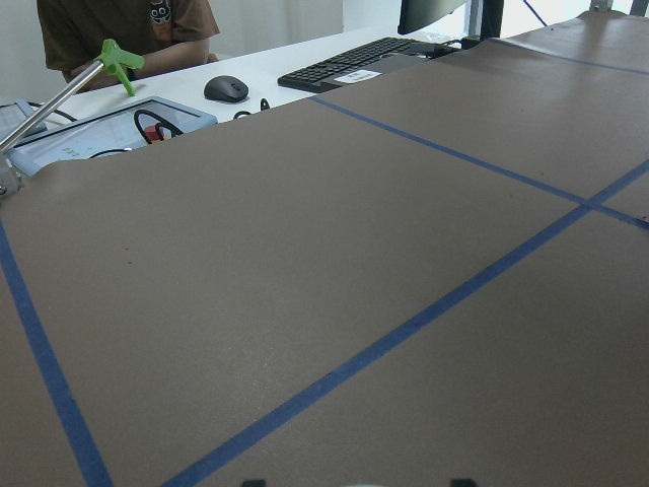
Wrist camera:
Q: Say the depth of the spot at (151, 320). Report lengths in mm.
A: 305
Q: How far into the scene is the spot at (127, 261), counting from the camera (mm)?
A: 360
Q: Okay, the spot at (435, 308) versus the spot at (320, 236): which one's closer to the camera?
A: spot at (435, 308)
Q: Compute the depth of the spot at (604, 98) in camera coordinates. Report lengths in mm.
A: 585
